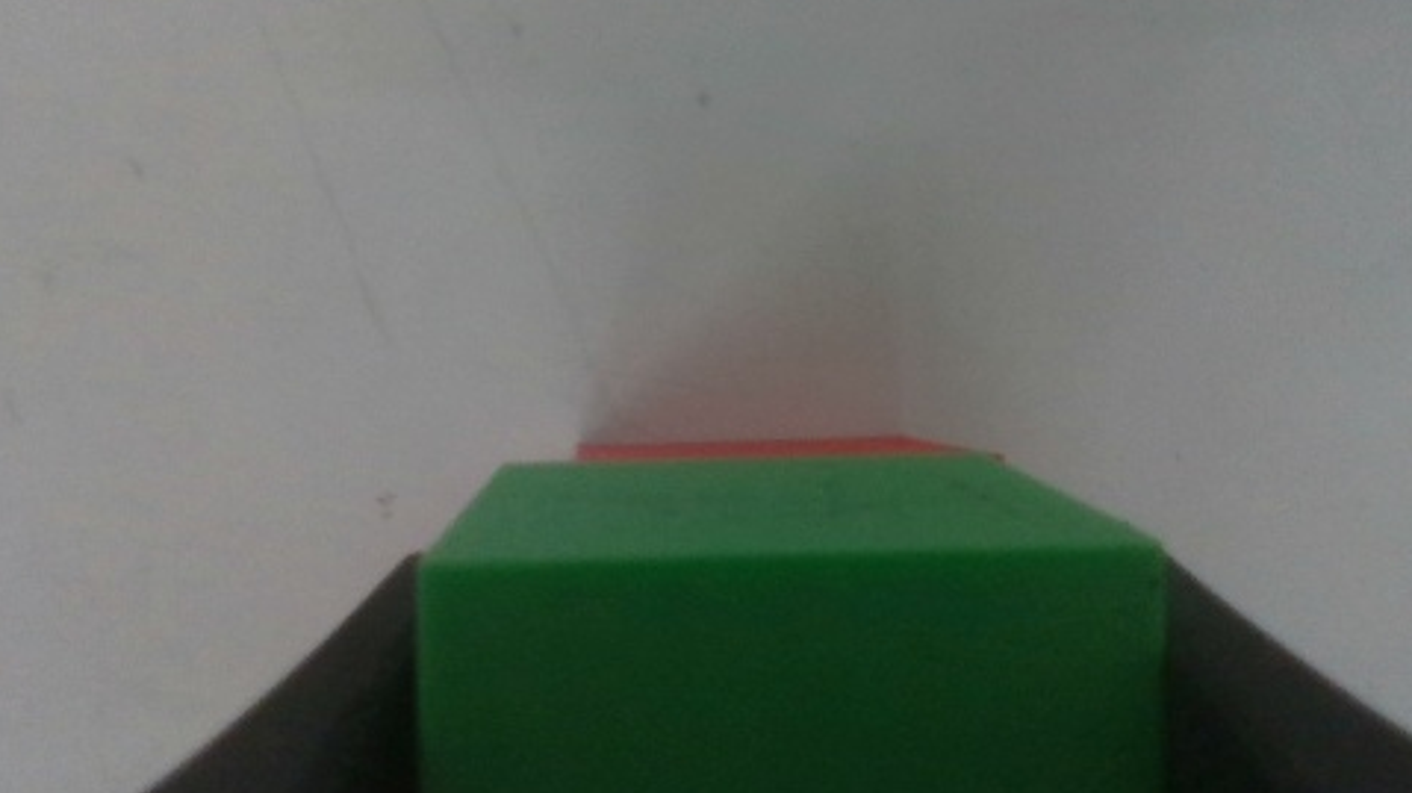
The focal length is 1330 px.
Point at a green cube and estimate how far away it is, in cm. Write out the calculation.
Position in the image: (818, 641)
Opposite edges: (420, 641), (1162, 641)
Apparent span = 1162 − 420 = 742 px
Actual span ≈ 5.3 cm
Depth = focal length × actual span / apparent span = 1330 × 5.3 / 742 = 9.5 cm
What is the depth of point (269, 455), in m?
0.189
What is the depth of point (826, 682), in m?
0.097
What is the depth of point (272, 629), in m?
0.188
